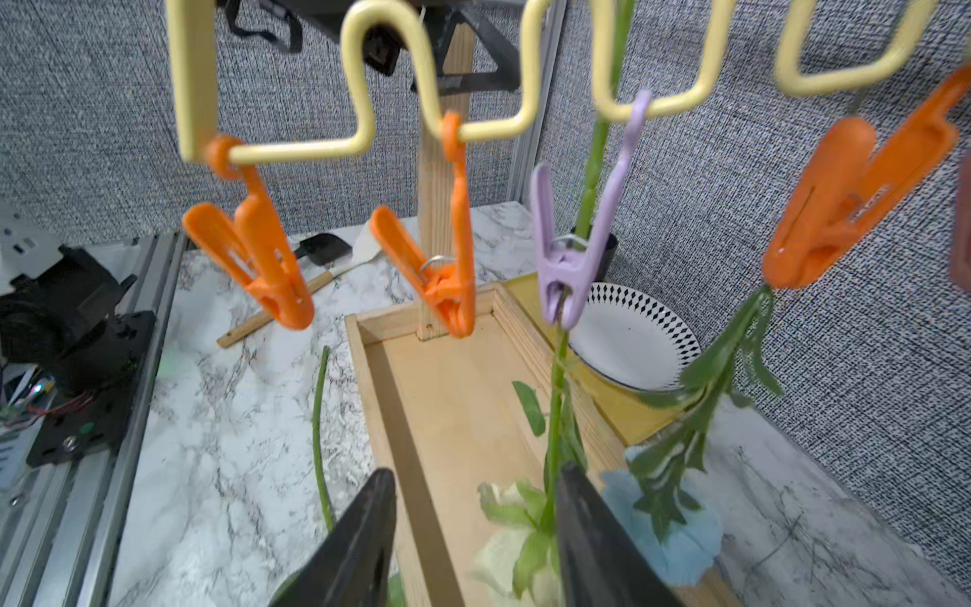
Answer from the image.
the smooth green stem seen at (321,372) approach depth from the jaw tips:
295 mm
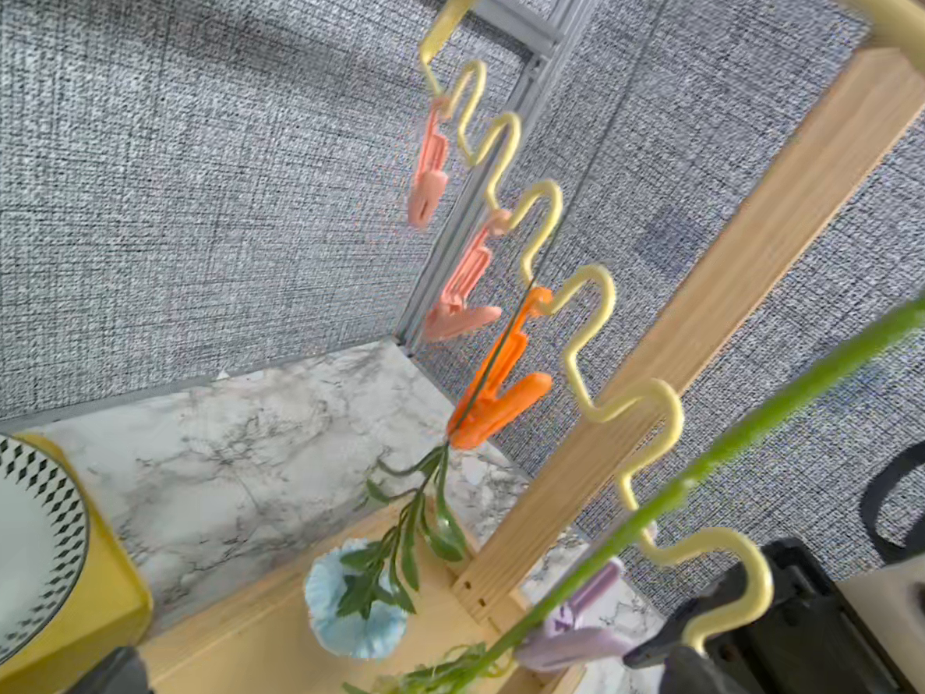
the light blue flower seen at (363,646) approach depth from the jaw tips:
145 mm
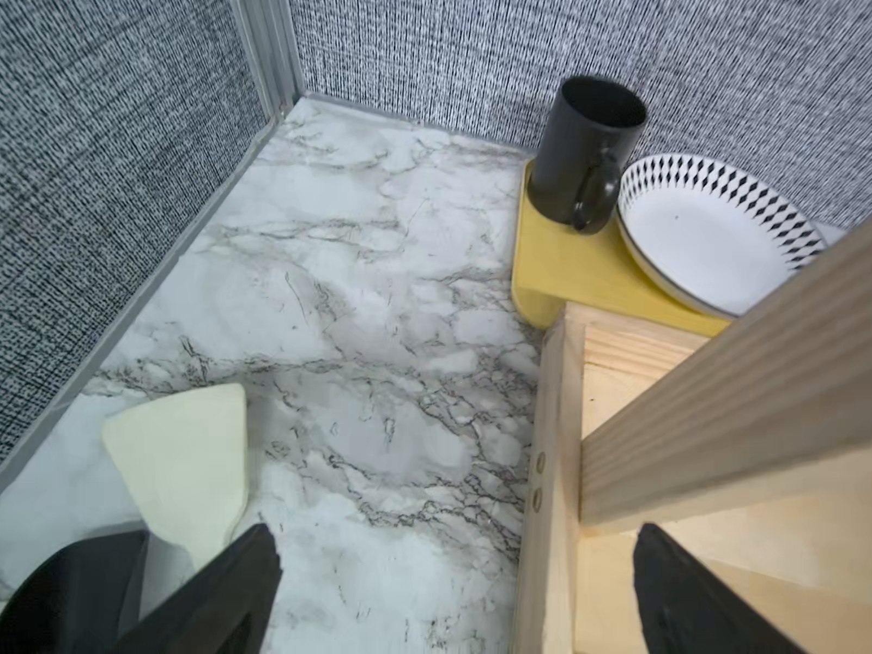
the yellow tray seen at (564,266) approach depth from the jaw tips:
263 mm
